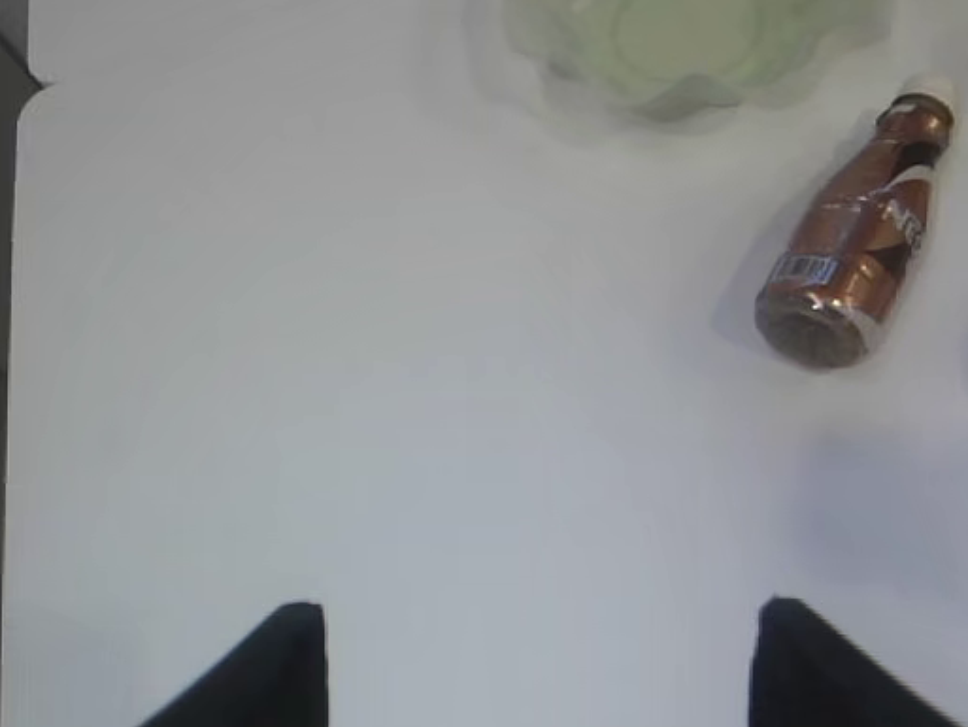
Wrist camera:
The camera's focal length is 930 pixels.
the bottle at <827, 301> grasp width:
53 millimeters.
depth at the bottle at <827, 301>:
420 millimeters.
the bottle at <827, 301> length:
164 millimeters.
